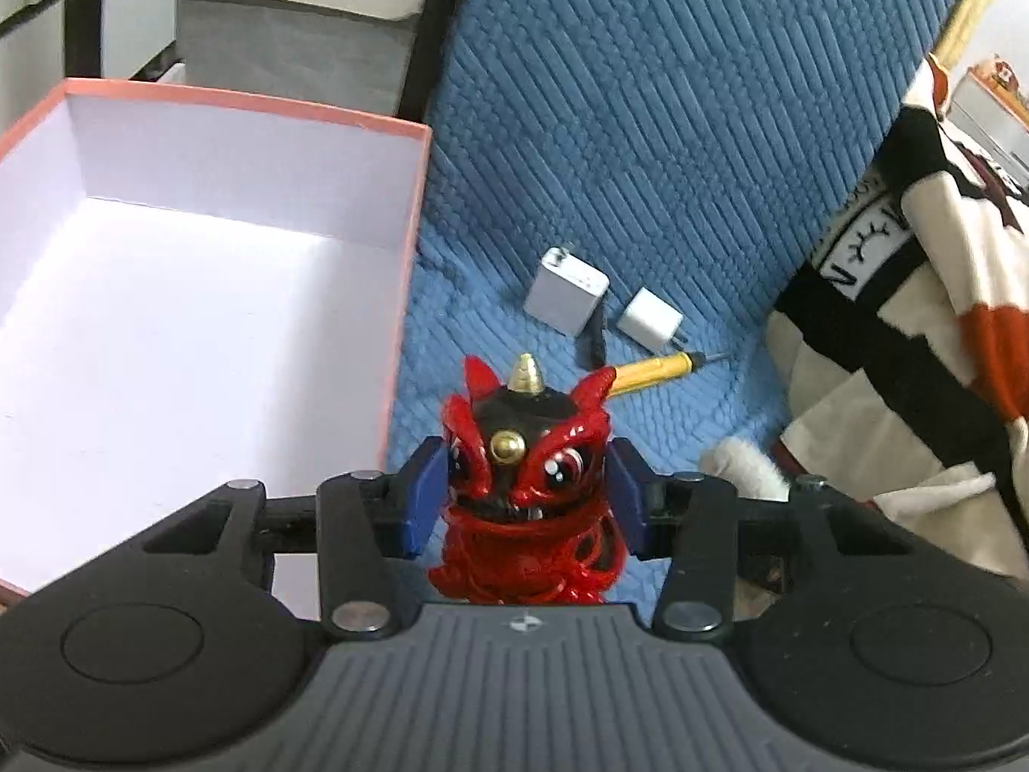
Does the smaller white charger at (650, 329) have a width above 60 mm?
Nope.
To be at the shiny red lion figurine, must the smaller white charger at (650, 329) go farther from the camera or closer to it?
Closer.
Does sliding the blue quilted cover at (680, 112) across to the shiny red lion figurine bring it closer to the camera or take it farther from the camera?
Closer.
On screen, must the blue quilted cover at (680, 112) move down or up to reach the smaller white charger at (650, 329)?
Down.
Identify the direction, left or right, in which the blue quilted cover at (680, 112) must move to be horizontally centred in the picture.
Left.
